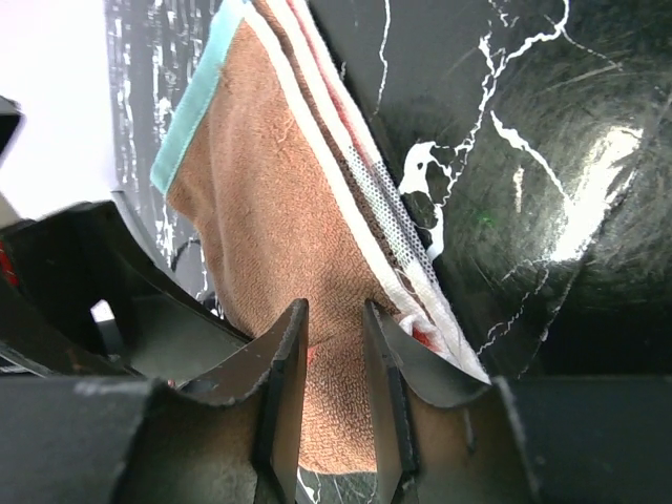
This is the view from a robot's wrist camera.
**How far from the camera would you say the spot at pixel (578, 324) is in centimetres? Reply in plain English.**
Approximately 10cm.

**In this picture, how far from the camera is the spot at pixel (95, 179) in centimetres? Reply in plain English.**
Roughly 61cm.

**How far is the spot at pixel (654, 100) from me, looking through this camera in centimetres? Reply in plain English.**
That's 8cm.

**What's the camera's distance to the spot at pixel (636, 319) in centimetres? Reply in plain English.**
Maybe 9cm.

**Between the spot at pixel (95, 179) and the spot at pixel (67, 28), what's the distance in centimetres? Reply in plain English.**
roughly 20cm

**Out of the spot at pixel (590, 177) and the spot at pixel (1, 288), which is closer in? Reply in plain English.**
I'd say the spot at pixel (590, 177).

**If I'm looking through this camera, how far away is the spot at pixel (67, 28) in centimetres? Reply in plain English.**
The camera is 50cm from the spot at pixel (67, 28).

